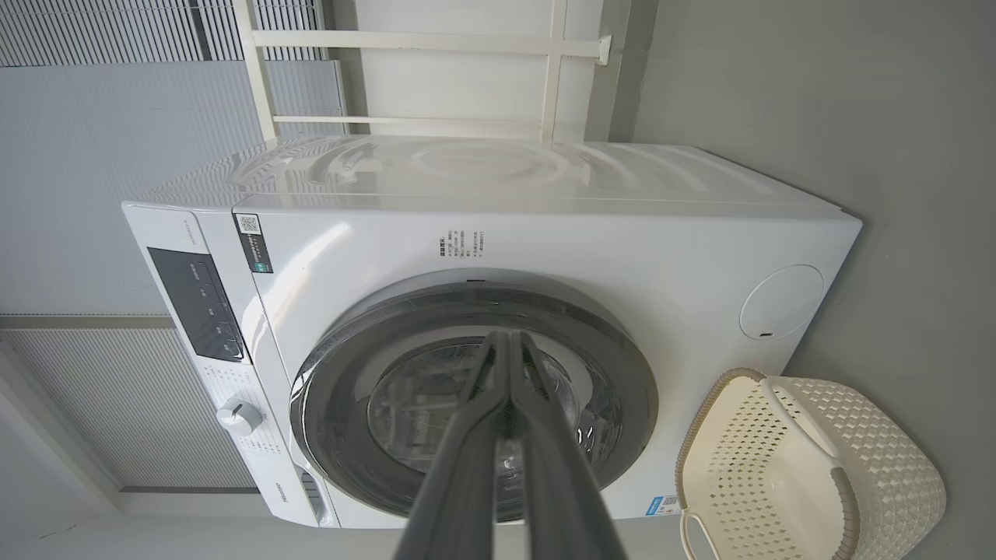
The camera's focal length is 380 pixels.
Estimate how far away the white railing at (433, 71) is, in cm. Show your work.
True size ≈ 78.5 cm
Edge pixels: (248, 71), (559, 71)
Size in pixels = 559 − 248 = 311 px
Depth = focal length × true size / size in pixels = 380 × 78.5 / 311 = 95.9 cm
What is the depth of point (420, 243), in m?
0.38
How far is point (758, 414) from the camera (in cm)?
49.7
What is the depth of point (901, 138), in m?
0.37
